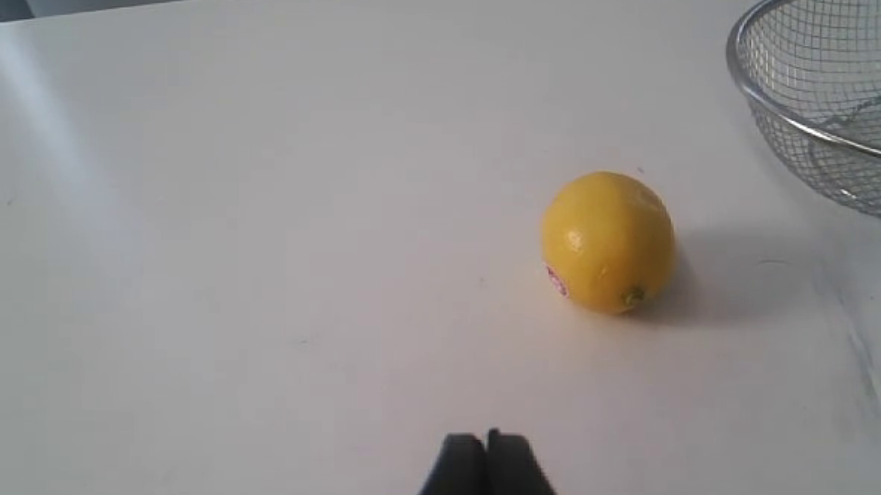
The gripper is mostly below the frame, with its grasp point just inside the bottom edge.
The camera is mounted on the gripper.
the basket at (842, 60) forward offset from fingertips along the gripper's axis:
35.7 cm.
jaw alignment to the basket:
Right by 21.5 cm, up by 4.6 cm.
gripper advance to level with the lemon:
17.7 cm.
